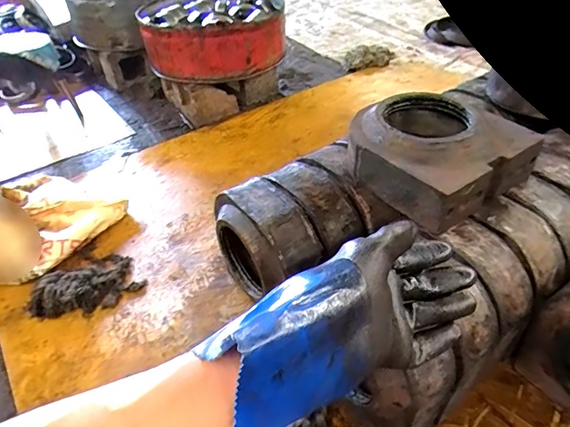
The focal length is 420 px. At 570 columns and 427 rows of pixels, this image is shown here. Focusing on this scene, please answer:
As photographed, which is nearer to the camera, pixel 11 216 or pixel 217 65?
pixel 11 216

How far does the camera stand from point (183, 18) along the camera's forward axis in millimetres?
1712

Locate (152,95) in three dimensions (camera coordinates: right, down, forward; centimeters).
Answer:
(-59.6, -53.0, 190.0)

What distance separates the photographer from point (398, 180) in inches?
30.81

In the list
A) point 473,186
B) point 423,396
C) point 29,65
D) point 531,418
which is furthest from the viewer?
point 29,65

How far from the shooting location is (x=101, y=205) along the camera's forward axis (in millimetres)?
1288

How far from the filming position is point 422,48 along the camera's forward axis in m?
2.410

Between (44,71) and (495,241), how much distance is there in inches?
64.96

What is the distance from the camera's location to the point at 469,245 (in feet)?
2.460

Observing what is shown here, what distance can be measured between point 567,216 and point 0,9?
213.3cm

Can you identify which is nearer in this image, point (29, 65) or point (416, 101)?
point (416, 101)

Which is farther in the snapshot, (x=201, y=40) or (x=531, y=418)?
(x=201, y=40)

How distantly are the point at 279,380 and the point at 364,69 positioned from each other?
209.1cm

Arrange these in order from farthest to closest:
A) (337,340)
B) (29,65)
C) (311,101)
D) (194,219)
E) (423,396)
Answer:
1. (311,101)
2. (29,65)
3. (194,219)
4. (423,396)
5. (337,340)

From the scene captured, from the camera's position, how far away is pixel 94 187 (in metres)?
1.415

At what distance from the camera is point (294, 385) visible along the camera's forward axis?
0.277m

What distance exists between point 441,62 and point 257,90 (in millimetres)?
1115

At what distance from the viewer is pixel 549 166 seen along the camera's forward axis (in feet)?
2.997

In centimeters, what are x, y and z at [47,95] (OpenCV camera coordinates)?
(-100.5, -49.8, 178.5)

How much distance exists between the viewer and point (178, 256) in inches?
48.26

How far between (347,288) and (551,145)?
0.914 m

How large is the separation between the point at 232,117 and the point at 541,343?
1.386m

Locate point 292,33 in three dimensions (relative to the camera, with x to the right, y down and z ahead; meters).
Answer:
(0.047, -1.120, 2.618)
